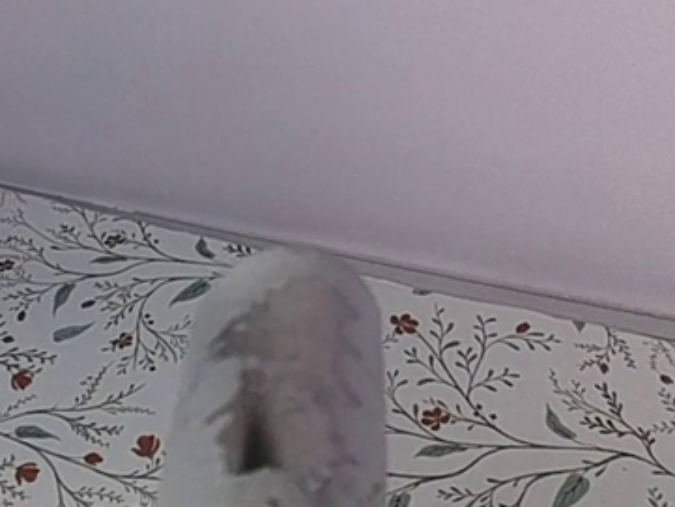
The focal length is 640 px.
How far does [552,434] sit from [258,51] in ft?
0.988

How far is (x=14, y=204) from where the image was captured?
0.525 meters

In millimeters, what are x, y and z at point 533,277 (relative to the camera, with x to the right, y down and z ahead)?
(142, 19, 449)

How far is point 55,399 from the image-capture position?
36.8cm

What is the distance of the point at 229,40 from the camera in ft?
1.324

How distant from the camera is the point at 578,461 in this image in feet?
1.098

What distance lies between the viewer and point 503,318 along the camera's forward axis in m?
0.418

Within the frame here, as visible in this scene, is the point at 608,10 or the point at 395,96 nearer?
the point at 608,10

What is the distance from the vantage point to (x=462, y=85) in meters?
0.376

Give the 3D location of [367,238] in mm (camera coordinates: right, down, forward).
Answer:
(22, -11, 474)

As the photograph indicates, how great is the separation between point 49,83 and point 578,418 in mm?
464

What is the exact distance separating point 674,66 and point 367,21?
0.186 meters

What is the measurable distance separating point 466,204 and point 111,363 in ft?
0.850

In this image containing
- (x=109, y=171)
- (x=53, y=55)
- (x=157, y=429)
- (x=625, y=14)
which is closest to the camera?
(x=625, y=14)

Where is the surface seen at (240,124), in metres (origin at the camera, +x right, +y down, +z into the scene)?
(-0.069, -0.092, 0.445)

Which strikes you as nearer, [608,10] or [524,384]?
[608,10]

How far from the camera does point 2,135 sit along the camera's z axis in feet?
1.745

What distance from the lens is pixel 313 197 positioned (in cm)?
46.6

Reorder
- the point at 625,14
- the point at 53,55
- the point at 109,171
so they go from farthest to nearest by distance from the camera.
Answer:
the point at 109,171, the point at 53,55, the point at 625,14

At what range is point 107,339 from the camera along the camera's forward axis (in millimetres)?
407

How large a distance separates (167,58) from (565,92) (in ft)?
0.889

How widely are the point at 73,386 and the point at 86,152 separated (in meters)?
0.224
